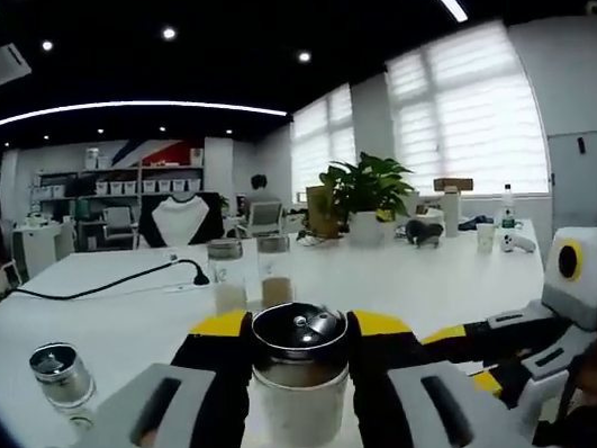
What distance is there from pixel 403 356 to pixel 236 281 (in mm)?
303

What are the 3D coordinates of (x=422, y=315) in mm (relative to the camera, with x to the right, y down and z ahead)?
(185, 141, 303)

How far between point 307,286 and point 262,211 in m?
2.304

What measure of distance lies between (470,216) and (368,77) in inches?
85.52

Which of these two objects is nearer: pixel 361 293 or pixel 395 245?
pixel 361 293

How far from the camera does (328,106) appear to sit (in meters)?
3.399

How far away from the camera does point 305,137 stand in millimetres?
3999

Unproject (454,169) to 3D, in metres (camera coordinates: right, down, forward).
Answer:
(1.540, -0.513, 1.912)

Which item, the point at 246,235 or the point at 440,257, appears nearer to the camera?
the point at 440,257

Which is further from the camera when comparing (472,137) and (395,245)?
(472,137)

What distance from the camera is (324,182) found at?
101.9 cm

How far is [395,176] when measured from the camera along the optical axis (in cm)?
85.5

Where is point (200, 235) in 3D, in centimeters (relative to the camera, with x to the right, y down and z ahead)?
(-48.4, 6.3, 110.0)

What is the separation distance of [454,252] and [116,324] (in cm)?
86.2

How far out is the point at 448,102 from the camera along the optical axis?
1823mm

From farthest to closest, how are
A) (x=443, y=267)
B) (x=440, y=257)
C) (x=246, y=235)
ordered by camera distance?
(x=246, y=235) → (x=440, y=257) → (x=443, y=267)

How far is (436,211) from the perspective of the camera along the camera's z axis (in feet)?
4.521

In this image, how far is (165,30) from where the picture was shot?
1.376 meters

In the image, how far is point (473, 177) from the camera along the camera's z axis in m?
1.750

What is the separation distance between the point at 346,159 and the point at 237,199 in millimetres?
1706

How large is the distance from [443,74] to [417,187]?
1303 mm

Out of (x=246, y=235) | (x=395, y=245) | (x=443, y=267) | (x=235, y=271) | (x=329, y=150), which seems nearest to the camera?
(x=235, y=271)

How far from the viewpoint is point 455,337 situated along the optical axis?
136 mm
